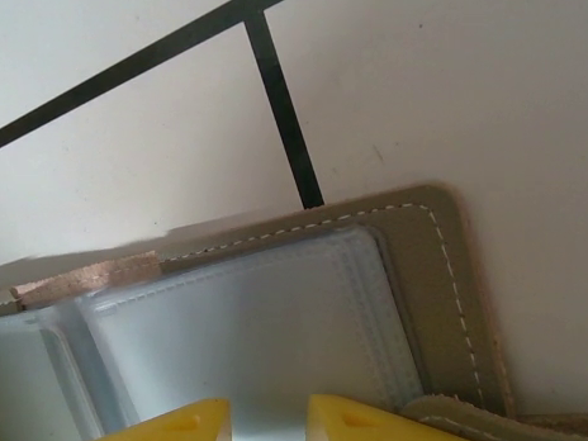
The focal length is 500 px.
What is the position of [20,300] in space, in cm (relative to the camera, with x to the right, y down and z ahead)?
(-6.5, 1.9, 11.4)

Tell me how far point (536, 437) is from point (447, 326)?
0.065 feet

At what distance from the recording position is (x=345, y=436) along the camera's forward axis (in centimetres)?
7.2

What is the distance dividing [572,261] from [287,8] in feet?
0.188

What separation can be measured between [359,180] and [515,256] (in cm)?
2.6

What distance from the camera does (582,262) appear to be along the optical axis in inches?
2.88

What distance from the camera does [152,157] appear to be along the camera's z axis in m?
0.098

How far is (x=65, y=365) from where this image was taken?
107mm

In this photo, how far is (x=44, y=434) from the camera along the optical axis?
0.387 feet

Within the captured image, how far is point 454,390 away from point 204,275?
4.7 centimetres

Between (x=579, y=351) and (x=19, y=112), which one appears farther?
(x=19, y=112)

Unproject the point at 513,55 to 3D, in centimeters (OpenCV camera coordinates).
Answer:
(3.0, -2.2, 7.0)

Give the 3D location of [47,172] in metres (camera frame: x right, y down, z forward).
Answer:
(-0.056, -0.011, 0.111)

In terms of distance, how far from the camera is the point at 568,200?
72mm

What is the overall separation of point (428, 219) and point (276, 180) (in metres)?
0.027

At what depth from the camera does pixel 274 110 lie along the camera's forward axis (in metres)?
0.086

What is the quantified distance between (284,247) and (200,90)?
0.105 ft

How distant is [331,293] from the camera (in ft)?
0.278

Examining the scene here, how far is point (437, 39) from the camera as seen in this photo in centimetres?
7.3

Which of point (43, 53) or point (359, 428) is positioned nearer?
point (359, 428)

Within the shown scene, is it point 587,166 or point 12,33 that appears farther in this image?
point 12,33
